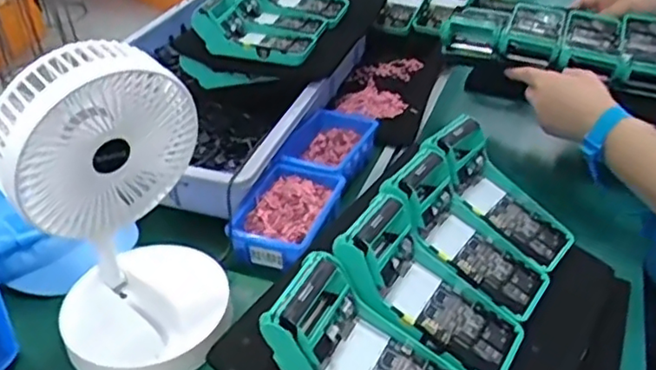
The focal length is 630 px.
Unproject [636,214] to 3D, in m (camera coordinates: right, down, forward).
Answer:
(0.376, 0.035, 0.770)

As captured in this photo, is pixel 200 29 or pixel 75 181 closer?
pixel 75 181

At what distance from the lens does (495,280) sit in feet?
1.906

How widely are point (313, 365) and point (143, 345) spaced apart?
205 millimetres

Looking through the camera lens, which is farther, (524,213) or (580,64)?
(580,64)

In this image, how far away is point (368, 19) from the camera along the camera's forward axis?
1.058 metres

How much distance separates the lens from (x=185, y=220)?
790mm

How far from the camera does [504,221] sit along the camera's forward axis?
63.5cm

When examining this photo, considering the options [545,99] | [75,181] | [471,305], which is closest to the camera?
[75,181]

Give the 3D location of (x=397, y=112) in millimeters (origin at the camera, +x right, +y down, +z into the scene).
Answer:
(105, -109, 952)

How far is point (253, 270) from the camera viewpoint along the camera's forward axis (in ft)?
2.358

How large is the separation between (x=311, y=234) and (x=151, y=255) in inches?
6.83

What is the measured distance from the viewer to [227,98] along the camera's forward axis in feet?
3.075

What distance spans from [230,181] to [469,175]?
26.1cm

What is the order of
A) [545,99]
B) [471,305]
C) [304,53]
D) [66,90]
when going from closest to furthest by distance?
1. [66,90]
2. [471,305]
3. [545,99]
4. [304,53]

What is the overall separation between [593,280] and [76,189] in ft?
1.614

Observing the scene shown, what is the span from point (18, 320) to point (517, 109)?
73.3 cm

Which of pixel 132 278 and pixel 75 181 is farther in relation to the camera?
pixel 132 278

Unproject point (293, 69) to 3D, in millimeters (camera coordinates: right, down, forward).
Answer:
(-49, -163, 895)

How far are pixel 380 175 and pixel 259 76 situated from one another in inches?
8.86

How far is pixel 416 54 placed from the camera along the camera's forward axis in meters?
1.079

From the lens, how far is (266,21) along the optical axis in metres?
0.989

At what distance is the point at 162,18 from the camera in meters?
1.144
